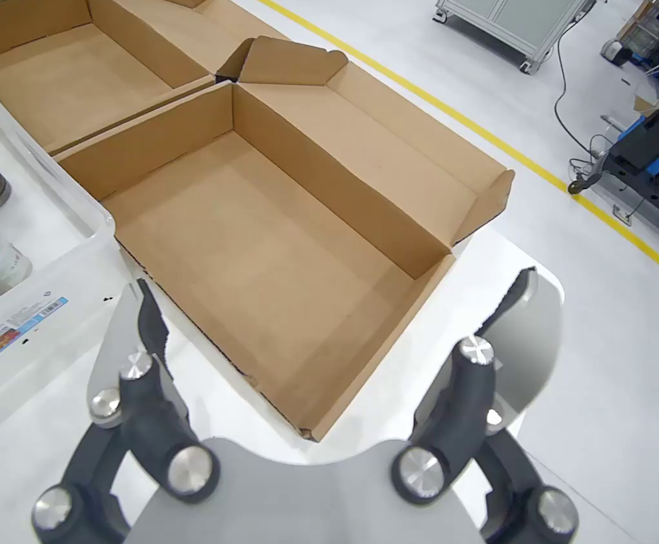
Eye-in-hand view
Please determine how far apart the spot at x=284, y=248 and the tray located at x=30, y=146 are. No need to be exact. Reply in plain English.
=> Roughly 24 cm in a straight line.
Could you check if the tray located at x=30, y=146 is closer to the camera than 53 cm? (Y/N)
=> Y
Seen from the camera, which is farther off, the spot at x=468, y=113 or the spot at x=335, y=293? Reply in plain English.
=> The spot at x=468, y=113 is more distant.
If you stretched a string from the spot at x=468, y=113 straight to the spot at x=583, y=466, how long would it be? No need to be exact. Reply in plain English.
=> I get 183 cm.
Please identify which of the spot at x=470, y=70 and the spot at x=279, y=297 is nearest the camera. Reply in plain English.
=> That would be the spot at x=279, y=297.
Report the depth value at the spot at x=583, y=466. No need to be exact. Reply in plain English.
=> Approximately 99 cm.
